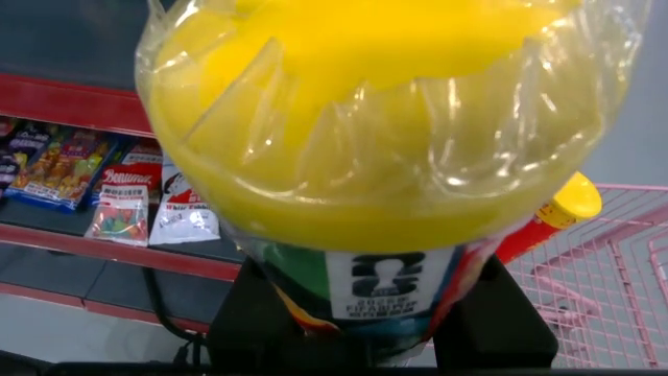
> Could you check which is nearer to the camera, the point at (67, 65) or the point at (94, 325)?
point at (67, 65)
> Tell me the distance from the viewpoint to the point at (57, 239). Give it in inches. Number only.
26.6
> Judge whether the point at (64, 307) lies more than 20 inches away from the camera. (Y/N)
Y
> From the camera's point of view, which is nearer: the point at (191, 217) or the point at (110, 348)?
point at (191, 217)
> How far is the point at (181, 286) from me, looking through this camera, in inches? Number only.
40.0
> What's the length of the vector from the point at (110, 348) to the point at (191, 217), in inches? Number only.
24.9
